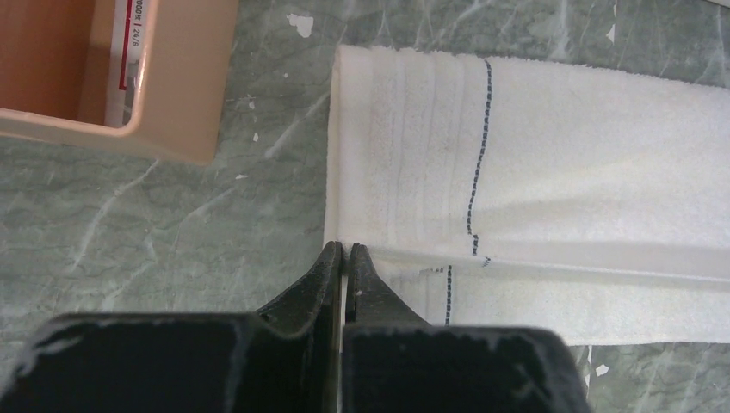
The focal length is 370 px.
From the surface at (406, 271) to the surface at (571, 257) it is 0.095m.
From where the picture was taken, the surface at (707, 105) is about 0.212m away.
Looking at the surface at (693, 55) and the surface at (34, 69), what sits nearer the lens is the surface at (34, 69).
